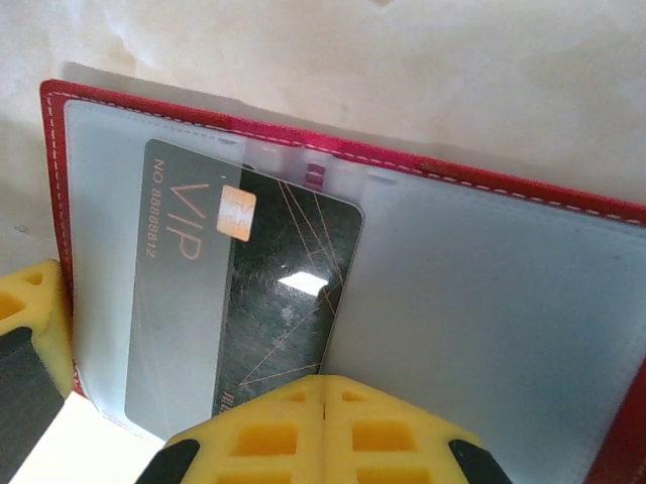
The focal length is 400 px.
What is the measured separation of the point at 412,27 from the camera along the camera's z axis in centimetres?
7.4

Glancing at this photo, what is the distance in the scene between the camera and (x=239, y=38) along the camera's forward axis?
8.8cm

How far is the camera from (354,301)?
0.283 feet

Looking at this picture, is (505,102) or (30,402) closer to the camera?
(505,102)

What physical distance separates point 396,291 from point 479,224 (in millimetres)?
21

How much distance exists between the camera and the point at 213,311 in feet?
0.331

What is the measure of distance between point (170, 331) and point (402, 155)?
7.7 cm

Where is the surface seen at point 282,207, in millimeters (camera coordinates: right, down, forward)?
(-9, -9, 87)

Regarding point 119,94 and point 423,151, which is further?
point 119,94

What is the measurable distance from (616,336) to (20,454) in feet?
0.483

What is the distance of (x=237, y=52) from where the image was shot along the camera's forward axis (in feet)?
0.291

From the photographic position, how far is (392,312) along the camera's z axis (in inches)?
3.30

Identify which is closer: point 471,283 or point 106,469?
point 471,283

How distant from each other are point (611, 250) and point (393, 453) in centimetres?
5.0

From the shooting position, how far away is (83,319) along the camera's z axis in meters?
0.121

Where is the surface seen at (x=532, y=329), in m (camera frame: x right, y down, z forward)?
(0.039, 0.016, 0.074)

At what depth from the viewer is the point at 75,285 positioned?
0.120m
